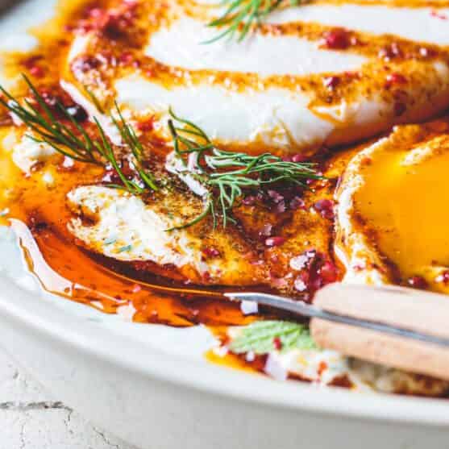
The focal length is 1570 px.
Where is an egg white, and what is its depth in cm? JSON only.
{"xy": [298, 62], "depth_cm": 27.4}
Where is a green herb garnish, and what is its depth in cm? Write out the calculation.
Position in the image: (231, 170)
Endpoints: (176, 154), (323, 178)
Apparent span = √((323 − 176)² + (178 − 154)²) = 149 px
True span ≈ 2.4 cm
Distance from the camera = focal length × true span / apparent span = 1570 × 2.4 / 149 = 25.3 cm
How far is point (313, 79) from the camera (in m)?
0.27
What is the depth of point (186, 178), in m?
0.25
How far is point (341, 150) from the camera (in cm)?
26.6
